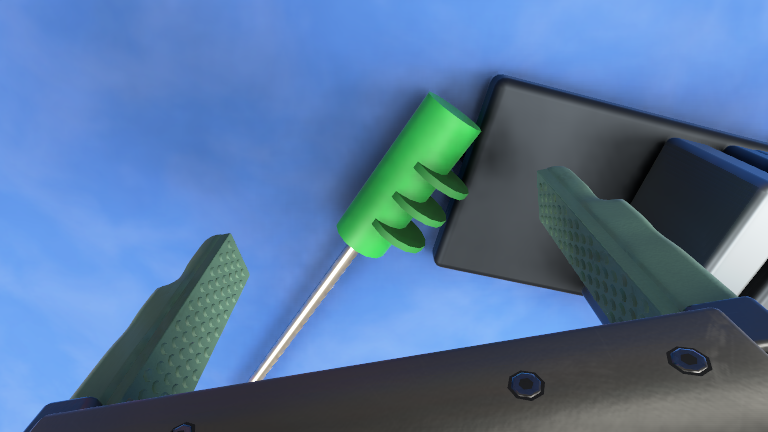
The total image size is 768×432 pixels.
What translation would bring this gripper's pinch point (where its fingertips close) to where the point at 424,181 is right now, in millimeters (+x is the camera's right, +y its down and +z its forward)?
(16, -17, 13)

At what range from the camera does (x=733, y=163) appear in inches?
5.41

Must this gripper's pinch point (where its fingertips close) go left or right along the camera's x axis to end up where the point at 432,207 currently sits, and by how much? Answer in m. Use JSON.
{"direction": "right", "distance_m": 0.021}

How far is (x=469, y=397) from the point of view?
0.184ft

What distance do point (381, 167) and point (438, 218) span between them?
3.1cm

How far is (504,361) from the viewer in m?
0.060

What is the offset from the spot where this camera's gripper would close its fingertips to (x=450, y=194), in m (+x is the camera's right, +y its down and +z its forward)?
(0.026, -0.012, 0.007)

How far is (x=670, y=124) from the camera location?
6.53 inches

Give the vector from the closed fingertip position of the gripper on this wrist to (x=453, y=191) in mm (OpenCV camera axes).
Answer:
(27, -13, 7)

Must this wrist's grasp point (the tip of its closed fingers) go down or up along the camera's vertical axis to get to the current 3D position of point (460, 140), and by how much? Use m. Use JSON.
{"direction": "up", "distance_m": 0.032}

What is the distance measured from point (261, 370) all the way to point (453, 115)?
6.68 inches

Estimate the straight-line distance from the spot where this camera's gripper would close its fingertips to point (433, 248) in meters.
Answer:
0.058

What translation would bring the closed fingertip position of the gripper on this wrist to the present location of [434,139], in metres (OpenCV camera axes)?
(0.019, -0.033, 0.005)

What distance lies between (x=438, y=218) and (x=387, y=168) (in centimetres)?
2.9

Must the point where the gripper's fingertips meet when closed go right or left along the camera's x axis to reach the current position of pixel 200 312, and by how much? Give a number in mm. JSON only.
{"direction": "left", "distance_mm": 54}

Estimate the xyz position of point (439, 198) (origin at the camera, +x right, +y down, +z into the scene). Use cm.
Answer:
(2.6, -0.8, 19.7)

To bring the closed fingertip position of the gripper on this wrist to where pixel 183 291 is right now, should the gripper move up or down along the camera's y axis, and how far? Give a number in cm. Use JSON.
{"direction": "down", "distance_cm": 1.9}

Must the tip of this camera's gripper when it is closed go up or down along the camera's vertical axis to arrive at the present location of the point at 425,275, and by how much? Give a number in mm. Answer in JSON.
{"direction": "down", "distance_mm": 27}

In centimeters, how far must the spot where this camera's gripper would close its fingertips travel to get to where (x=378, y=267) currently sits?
6.7

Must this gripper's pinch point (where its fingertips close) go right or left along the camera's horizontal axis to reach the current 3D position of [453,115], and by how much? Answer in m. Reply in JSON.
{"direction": "right", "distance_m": 0.026}
